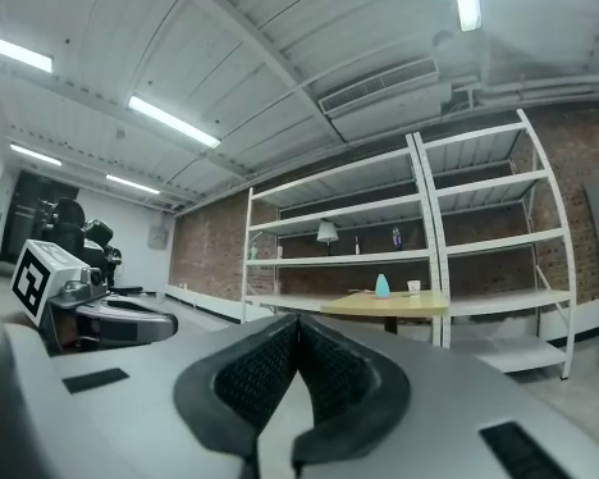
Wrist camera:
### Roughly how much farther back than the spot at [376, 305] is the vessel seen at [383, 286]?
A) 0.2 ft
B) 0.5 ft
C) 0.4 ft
B

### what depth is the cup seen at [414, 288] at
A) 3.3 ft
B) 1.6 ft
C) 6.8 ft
A

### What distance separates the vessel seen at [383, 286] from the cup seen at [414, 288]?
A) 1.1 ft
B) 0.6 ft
B

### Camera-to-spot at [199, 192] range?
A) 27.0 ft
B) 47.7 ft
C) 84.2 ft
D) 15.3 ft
D

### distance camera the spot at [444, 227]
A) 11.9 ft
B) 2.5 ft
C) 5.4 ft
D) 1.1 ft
C

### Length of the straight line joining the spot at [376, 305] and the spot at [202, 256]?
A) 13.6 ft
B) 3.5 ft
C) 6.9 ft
A

